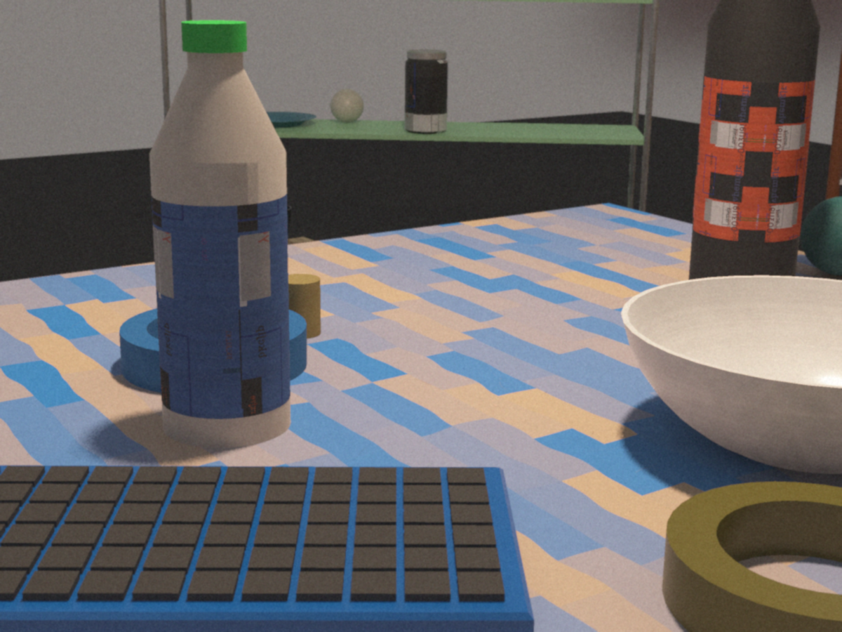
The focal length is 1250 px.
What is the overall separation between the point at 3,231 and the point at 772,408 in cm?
363.5

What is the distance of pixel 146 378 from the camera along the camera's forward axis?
2.233 ft

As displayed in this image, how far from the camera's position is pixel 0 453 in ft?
1.953

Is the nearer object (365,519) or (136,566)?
(136,566)

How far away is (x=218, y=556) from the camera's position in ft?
1.512

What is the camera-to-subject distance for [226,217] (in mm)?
574

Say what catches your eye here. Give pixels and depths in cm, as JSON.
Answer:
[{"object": "bottle", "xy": [220, 251], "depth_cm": 57.8}]

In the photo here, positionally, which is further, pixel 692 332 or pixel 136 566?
pixel 692 332

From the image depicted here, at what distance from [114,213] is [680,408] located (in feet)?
12.294

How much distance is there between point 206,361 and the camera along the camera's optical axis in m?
0.592

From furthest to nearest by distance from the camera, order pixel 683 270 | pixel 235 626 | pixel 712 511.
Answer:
pixel 683 270 > pixel 712 511 > pixel 235 626

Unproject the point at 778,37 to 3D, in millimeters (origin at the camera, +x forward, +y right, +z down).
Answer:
(833, 239, -186)

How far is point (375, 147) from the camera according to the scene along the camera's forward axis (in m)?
5.581

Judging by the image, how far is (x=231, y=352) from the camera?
592mm

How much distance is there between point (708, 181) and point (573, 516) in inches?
16.25

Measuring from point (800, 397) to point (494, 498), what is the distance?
136 mm

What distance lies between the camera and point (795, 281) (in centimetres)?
69.4

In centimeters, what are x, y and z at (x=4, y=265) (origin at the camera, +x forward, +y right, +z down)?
(345.1, -115.3, -14.1)
